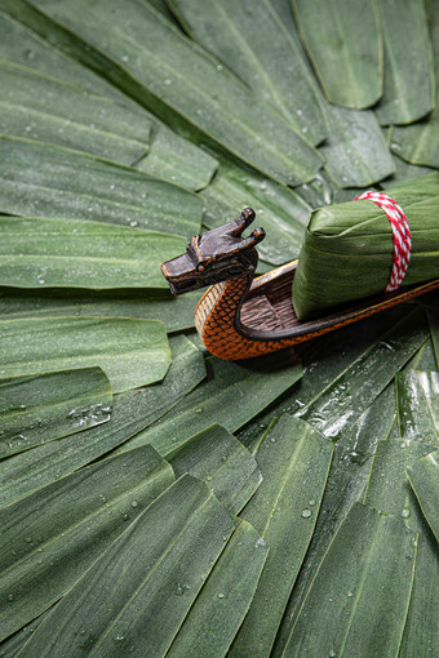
Find the true width of the carved dragon head at (214, 256). Report lengths in m. Reply in plain English.

The breadth of the carved dragon head at (214, 256) is about 0.021 m.

Give me the width of the red and white string at (397, 235), please. Report lengths in m. Reply in plain English.

A grasp on the red and white string at (397, 235) requires a jaw opening of about 0.008 m.

Before I go further, how long is the carved dragon head at (214, 256), in m? Reply in plain English.

The physical length of the carved dragon head at (214, 256) comes to roughly 0.046 m.

Jaw opening for the dark green leaf at (220, 403), in m? Reply in plain English.

The width across the dark green leaf at (220, 403) works out to 0.035 m.

